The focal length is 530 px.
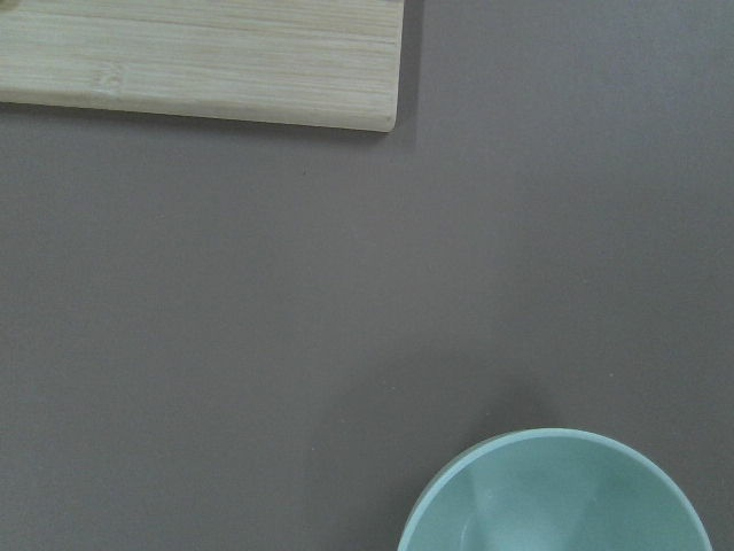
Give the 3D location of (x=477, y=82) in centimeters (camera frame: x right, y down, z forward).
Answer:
(5.9, -10.6, 28.8)

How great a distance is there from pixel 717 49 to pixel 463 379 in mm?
231

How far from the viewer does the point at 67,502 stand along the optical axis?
10.29 inches

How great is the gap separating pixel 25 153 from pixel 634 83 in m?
0.326

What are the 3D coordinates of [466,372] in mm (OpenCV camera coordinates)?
(51, 48, 274)

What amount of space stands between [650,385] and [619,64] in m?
0.173

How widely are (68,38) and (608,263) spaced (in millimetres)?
300

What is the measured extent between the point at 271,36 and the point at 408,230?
0.121 meters

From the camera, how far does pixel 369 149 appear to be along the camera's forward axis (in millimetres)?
282

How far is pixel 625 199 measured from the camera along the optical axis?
0.935 feet

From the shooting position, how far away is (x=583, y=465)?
0.248m

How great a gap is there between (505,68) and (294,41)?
11.3 centimetres

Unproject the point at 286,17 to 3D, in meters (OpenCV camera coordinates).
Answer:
(-0.041, -0.133, 0.272)

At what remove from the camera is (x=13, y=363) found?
266 mm

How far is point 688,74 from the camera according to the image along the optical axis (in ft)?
0.960

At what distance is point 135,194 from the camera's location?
0.905 feet

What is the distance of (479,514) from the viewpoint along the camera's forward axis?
26.6 cm

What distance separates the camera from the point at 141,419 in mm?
266
